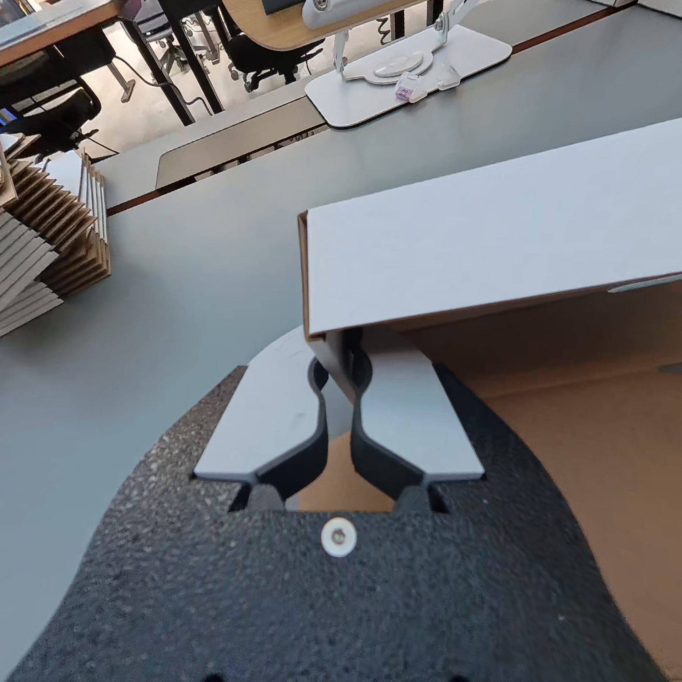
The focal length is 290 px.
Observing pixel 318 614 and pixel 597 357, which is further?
pixel 597 357

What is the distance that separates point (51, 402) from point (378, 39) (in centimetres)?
287.0

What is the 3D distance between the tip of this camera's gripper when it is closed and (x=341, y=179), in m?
0.207

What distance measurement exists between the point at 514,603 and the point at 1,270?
380mm

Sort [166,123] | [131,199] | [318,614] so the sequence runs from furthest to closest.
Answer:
[166,123]
[131,199]
[318,614]

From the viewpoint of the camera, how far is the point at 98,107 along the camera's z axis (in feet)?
5.580

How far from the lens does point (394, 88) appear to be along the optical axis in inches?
13.49

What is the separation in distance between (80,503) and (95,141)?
3542mm

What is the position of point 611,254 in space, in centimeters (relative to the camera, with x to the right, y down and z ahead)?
(6.9, -2.2, 7.3)

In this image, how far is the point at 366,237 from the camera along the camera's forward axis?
90mm

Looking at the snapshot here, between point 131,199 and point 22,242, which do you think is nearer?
point 22,242

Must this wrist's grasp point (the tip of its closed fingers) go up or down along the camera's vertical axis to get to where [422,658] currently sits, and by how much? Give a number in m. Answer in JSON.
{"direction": "down", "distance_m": 0.052}

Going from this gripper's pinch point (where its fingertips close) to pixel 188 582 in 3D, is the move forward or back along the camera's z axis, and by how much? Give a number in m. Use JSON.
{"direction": "back", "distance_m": 0.099}

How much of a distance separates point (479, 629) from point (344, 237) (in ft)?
0.302

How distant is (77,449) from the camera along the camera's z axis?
0.200 metres

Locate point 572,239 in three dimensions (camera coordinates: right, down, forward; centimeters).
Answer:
(6.2, -2.7, 7.6)

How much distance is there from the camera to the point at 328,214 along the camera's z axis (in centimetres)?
9.9

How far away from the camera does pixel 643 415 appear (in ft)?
0.450

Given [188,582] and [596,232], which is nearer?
[188,582]

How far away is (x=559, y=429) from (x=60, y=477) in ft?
0.998

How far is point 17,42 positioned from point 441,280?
1.830 meters

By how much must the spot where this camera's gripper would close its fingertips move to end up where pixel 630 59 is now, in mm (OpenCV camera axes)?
(279, -260, 132)

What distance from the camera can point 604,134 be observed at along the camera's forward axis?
9.27 inches

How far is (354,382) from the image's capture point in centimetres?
12.1

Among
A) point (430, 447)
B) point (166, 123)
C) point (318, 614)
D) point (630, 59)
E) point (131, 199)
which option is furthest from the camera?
point (166, 123)

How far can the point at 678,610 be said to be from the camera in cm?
10.6

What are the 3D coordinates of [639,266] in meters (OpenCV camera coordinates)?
(0.073, -0.018, 0.070)
